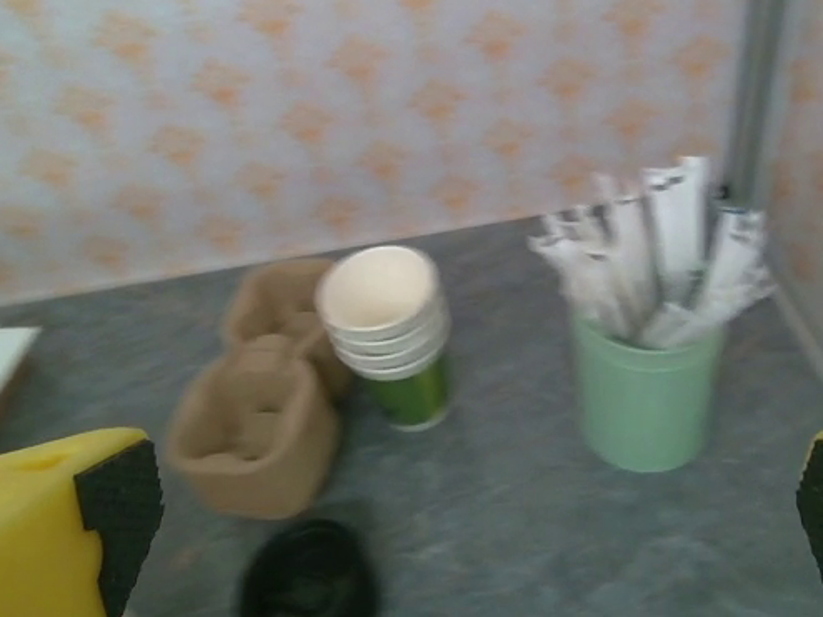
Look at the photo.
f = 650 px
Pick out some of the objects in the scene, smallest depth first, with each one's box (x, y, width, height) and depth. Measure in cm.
white paper sugar stick: [636, 303, 59, 46], 40.0 cm
white paper sugar stick: [581, 248, 50, 91], 40.4 cm
white paper sugar stick: [585, 245, 60, 94], 41.6 cm
white paper sugar stick: [528, 235, 72, 87], 42.0 cm
white paper sugar stick: [696, 210, 67, 97], 42.6 cm
white paper sugar stick: [573, 205, 33, 43], 43.0 cm
white paper sugar stick: [595, 173, 60, 154], 43.2 cm
white paper sugar stick: [540, 213, 26, 25], 43.2 cm
white paper sugar stick: [680, 157, 30, 111], 45.1 cm
white paper sugar stick: [645, 167, 55, 136], 45.6 cm
green cup: [571, 317, 154, 155], 47.1 cm
stacked paper cup: [315, 245, 135, 185], 48.7 cm
brown cardboard cup holder: [168, 344, 172, 175], 51.9 cm
green cup: [355, 342, 93, 90], 53.9 cm
brown cardboard cup holder: [223, 258, 130, 142], 60.6 cm

